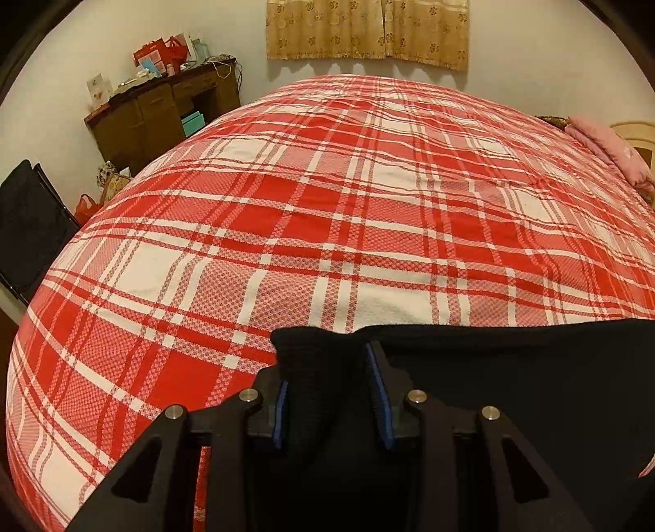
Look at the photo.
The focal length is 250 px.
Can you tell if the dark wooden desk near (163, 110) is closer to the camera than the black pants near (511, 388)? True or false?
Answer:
false
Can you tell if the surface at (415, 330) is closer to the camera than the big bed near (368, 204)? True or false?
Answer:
true
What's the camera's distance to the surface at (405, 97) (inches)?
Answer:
19.3
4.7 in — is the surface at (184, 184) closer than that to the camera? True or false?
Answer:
false
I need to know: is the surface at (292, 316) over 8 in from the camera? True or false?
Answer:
false
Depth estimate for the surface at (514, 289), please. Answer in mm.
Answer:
134
